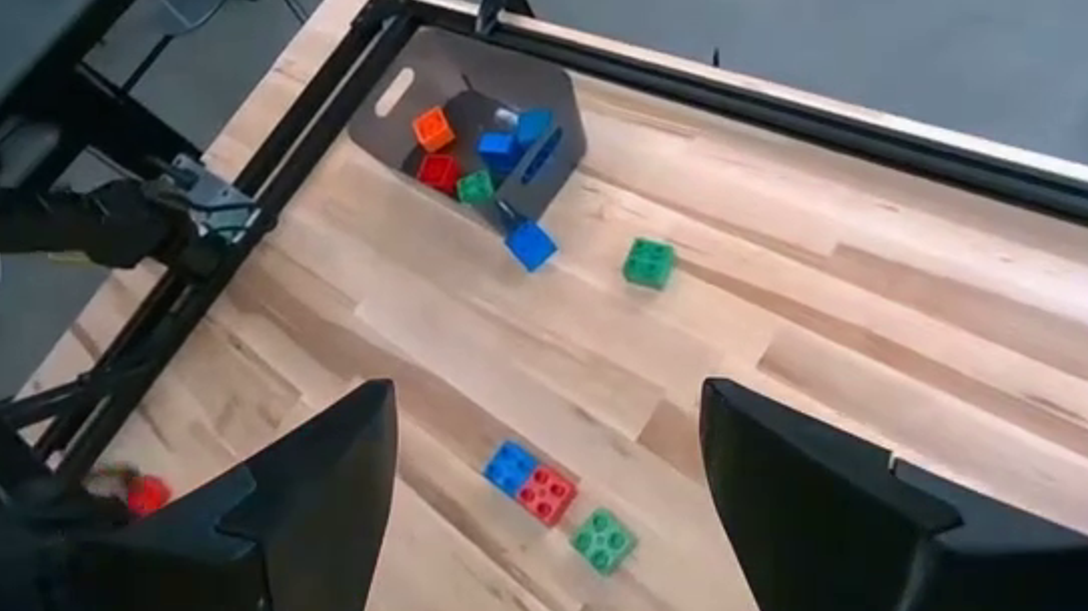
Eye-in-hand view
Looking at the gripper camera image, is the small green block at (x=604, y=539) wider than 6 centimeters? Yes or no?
no
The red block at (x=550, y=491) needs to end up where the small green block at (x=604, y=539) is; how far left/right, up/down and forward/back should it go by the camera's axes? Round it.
3 centimeters right, 2 centimeters down, 3 centimeters back
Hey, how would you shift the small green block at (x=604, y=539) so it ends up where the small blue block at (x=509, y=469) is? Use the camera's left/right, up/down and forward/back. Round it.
6 centimeters left, 4 centimeters up, 5 centimeters forward
